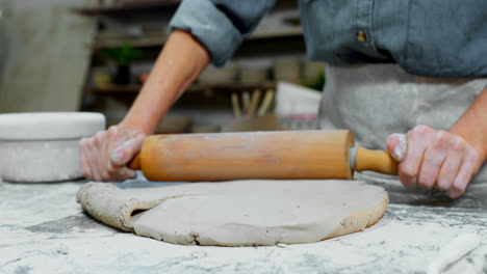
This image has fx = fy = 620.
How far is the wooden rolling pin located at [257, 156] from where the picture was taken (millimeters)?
892 millimeters

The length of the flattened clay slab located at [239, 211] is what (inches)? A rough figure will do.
14 inches

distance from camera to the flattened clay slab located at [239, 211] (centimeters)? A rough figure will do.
75 centimeters

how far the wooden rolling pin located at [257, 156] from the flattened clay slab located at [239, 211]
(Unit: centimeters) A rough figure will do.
16 centimeters

